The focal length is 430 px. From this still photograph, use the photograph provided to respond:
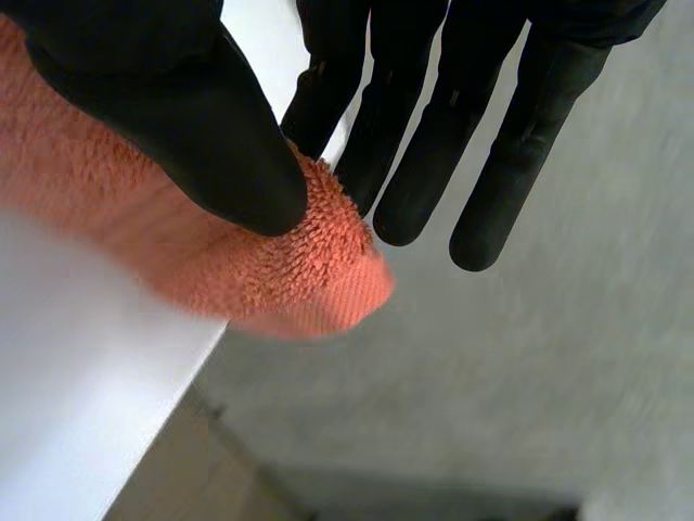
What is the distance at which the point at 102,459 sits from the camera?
184 mm

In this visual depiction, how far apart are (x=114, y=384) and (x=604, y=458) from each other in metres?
1.000

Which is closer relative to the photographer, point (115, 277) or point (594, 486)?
point (115, 277)

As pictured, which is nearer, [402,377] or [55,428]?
[55,428]

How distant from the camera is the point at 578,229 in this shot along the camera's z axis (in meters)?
0.629

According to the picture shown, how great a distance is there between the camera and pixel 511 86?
0.547 m

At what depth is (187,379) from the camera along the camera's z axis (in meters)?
0.235

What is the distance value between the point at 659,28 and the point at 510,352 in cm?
52.9

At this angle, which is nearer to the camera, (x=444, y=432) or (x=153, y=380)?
(x=153, y=380)

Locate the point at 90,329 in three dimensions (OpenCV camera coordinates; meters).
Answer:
(-0.116, 0.033, 0.195)

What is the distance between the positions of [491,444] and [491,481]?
0.140m

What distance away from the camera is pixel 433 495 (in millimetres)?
1085

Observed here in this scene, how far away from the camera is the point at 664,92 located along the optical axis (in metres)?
0.515

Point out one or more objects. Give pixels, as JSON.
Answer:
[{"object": "orange towel", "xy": [283, 272]}]

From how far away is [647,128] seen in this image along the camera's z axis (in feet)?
1.769

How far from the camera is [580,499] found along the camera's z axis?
0.963 meters

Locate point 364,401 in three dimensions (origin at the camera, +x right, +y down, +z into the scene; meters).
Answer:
(0.048, 0.318, 0.943)
